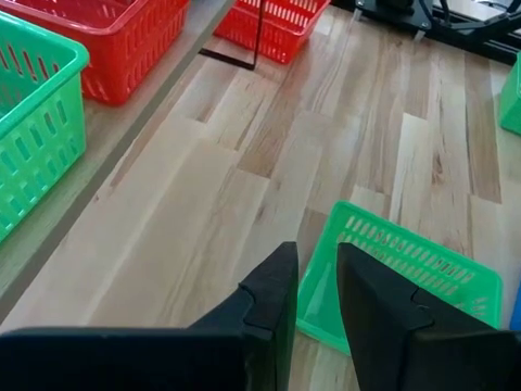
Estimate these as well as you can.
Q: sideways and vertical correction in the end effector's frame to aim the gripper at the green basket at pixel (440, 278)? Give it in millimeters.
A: 127 mm right / 125 mm down
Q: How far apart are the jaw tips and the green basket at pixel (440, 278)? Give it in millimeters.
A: Roughly 256 mm
